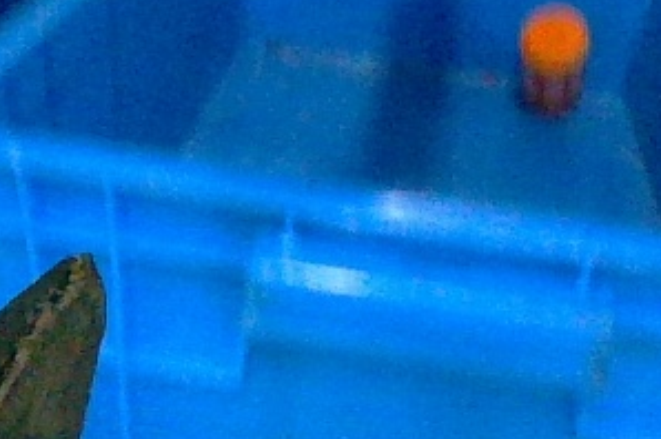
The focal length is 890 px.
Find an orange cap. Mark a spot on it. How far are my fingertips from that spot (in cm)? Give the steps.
Where the fingertips would meet: at (428, 331), depth: about 10.1 cm
Orange cap: at (555, 43), depth: about 61.9 cm
Forward = object depth - fingertip depth = 61.9 - 10.1 = 51.8 cm
Right of the fingertips: about 13.5 cm
Down from the fingertips: about -8.4 cm
Distance = sqrt(forward^2 + right^2 + down^2) = sqrt(51.8^2 + 13.5^2 + (-8.4)^2) = 54.2 cm
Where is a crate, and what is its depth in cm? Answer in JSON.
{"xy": [369, 264], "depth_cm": 25.5}
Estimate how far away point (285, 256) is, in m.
0.253
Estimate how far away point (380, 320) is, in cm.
25.5
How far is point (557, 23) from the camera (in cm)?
62.2
